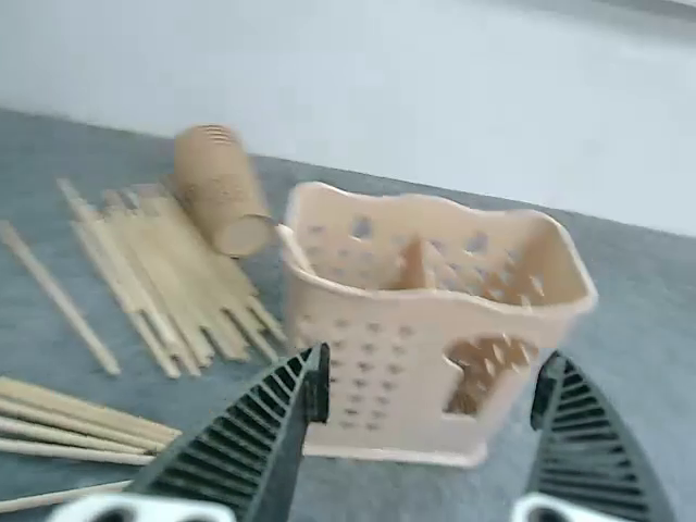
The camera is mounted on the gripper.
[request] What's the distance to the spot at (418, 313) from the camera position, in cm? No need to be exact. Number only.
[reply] 23
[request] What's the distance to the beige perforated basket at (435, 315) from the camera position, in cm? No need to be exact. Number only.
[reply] 23
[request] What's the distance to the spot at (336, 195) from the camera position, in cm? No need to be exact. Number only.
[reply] 28
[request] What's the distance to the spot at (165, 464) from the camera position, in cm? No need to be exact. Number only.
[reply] 8
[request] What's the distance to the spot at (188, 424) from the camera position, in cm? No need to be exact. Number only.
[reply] 31
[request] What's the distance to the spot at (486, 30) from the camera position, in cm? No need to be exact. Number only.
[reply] 48
